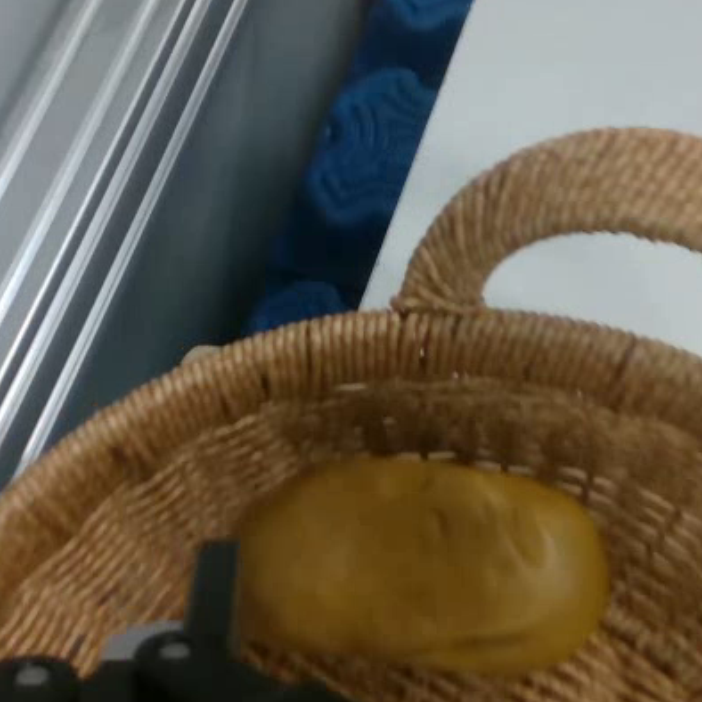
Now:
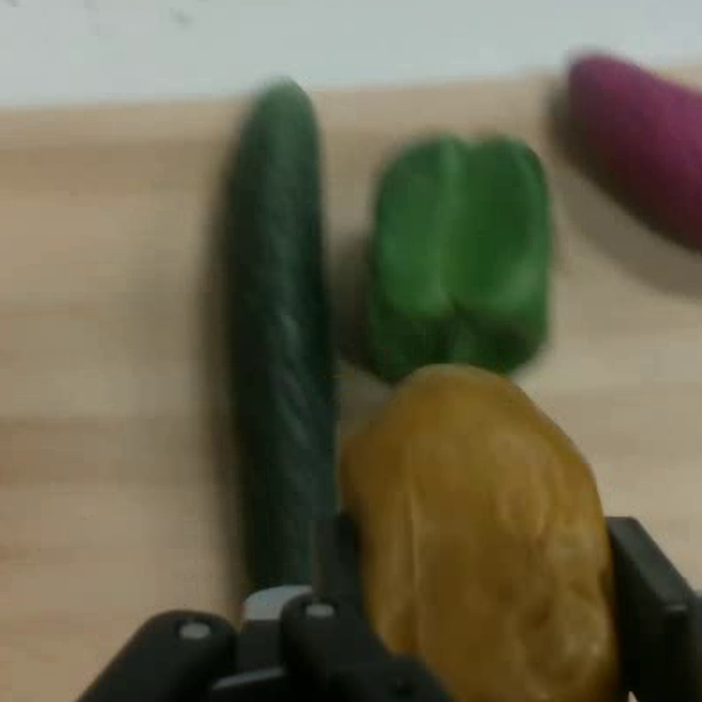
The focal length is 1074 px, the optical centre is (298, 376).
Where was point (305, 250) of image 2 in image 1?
out of view
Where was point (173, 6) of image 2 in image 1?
out of view
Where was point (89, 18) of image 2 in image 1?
out of view
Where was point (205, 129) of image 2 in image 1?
out of view
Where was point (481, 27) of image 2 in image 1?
out of view
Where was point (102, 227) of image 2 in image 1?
out of view
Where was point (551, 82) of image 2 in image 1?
out of view
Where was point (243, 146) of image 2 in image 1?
out of view
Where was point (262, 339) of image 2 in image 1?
out of view
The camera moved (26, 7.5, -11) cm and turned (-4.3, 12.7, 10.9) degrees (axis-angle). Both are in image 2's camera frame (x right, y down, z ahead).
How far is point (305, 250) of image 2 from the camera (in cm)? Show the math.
In image 1: out of view, so can't triangulate
Depth ≈ 38.9 cm
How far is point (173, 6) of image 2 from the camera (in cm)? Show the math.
In image 1: out of view, so can't triangulate
Depth ≈ 46.5 cm
